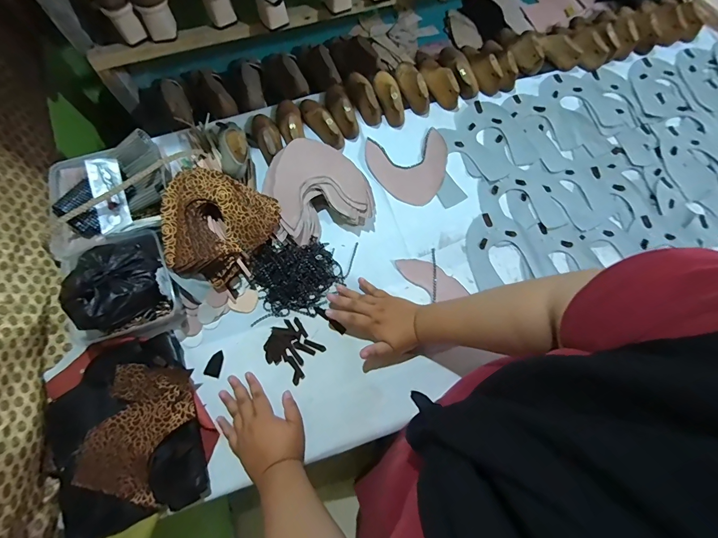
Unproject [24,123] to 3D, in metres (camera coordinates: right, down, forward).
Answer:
(-0.660, -0.288, 0.666)

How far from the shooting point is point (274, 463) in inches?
20.13

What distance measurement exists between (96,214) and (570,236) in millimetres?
873

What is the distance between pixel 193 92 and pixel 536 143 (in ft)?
2.753

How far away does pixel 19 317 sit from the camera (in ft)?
1.793

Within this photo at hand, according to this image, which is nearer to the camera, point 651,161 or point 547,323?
point 547,323

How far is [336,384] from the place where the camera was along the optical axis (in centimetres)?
59.4

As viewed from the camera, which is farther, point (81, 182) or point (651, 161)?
point (651, 161)

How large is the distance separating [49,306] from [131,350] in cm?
20.1

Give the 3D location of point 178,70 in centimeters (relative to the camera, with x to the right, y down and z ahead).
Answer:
(-50.2, -55.3, 95.0)

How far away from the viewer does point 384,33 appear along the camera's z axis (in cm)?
99.6

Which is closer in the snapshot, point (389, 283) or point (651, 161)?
point (389, 283)

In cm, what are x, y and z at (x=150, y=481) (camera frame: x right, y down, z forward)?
(-30.6, 30.9, 51.5)

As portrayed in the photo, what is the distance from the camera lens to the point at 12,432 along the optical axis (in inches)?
19.06

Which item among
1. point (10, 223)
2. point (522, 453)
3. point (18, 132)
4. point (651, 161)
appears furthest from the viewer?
point (651, 161)

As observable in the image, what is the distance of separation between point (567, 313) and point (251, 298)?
0.490 m

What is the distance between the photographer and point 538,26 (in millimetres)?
1050

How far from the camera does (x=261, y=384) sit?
58.1 cm

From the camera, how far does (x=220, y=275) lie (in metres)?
0.600

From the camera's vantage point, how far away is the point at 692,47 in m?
0.828

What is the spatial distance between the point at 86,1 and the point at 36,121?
261 mm

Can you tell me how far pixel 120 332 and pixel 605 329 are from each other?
64.2 centimetres

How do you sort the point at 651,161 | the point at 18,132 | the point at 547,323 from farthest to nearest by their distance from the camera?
the point at 651,161 → the point at 18,132 → the point at 547,323
